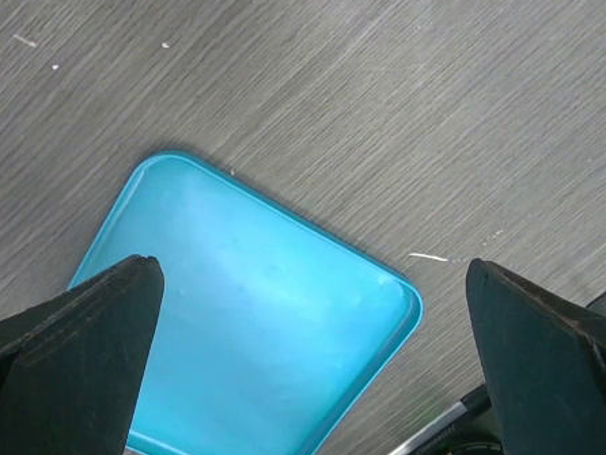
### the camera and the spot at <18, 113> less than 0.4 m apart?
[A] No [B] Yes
[B]

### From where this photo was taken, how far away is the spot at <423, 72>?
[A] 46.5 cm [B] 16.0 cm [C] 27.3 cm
[C]

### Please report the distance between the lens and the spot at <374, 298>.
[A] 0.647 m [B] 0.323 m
[B]

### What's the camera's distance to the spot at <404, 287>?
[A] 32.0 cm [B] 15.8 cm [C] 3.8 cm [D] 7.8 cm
[A]

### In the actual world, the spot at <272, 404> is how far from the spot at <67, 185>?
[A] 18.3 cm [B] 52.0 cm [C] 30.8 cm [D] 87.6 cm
[A]

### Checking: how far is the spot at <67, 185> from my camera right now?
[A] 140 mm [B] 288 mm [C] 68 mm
[B]

